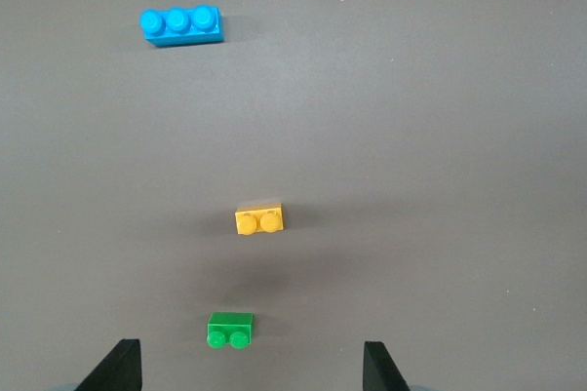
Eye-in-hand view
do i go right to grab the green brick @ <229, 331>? nope
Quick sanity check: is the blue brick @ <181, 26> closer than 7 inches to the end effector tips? nope
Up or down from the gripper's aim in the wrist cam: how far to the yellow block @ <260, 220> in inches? up: 0.5 inches
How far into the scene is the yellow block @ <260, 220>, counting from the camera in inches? ~20.3 inches
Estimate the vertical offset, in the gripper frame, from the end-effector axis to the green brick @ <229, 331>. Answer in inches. down: 5.9 inches
